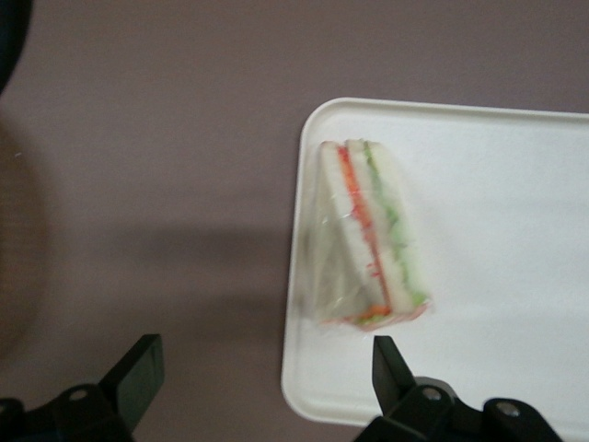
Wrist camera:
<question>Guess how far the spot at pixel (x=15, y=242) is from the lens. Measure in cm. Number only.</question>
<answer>31.8</answer>
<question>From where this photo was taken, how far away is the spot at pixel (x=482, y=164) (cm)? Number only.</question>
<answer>28.4</answer>
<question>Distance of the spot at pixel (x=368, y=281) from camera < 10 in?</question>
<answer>Yes</answer>
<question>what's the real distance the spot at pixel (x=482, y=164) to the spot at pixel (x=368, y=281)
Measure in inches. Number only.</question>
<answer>6.4</answer>
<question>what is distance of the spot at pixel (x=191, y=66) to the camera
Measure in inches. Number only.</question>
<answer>11.5</answer>
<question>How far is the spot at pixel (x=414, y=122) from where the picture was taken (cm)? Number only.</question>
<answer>28.5</answer>
